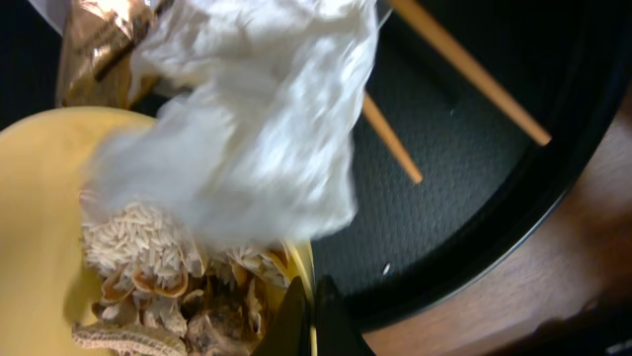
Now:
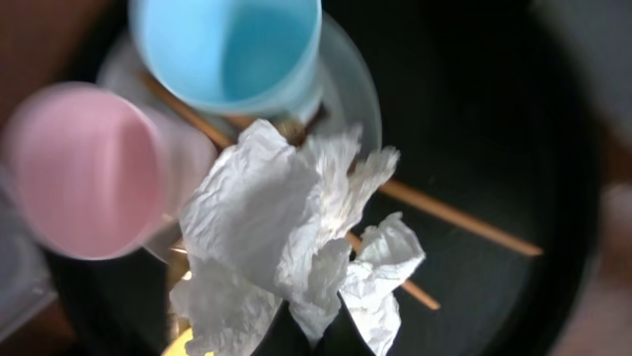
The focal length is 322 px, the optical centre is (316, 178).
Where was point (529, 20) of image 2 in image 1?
out of view
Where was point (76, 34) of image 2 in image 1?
out of view
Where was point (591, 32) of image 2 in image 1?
out of view
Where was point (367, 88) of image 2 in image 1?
out of view
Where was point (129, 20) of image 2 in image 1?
out of view
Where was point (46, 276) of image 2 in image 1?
out of view
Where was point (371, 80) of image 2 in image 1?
out of view
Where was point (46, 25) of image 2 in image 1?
out of view
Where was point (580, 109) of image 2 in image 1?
out of view
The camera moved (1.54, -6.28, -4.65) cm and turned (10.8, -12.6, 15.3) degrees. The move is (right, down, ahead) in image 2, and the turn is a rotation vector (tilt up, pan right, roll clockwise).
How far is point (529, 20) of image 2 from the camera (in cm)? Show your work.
Match in image 1: out of view, so can't triangulate
Estimated depth ≈ 18.5 cm
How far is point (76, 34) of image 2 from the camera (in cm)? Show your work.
Match in image 1: out of view, so can't triangulate
Estimated depth ≈ 23.7 cm
